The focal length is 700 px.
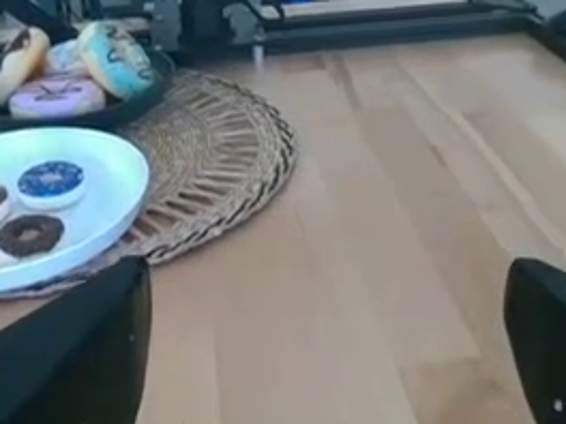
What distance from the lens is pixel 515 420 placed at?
0.342 m

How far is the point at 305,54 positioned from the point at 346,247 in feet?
1.201

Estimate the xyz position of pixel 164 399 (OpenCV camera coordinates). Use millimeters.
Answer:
(-62, 96, 358)

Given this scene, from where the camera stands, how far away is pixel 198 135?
23.72 inches

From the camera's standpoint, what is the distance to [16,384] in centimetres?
6.6

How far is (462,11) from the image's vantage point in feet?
2.698

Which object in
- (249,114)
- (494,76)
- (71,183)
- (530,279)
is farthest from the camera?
(494,76)

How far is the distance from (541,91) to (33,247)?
48.5 centimetres

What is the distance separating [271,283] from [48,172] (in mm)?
194

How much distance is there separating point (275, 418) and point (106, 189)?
238 millimetres

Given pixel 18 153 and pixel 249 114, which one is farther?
pixel 249 114

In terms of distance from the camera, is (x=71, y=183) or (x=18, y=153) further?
(x=18, y=153)

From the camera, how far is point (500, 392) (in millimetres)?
357

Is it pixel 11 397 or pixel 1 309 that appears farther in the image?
pixel 1 309

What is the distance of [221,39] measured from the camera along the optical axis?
761 millimetres

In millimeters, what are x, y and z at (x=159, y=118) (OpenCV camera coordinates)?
(-114, -86, 634)

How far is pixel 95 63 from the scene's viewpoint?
2.024 ft

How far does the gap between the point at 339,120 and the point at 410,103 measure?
0.075m

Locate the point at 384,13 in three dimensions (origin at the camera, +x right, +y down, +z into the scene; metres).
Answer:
(0.118, -0.233, 0.813)

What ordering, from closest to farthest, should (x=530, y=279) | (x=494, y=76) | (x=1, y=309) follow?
(x=530, y=279), (x=1, y=309), (x=494, y=76)

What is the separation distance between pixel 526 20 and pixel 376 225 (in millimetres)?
446

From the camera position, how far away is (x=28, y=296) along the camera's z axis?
1.401 ft

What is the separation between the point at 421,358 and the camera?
378mm
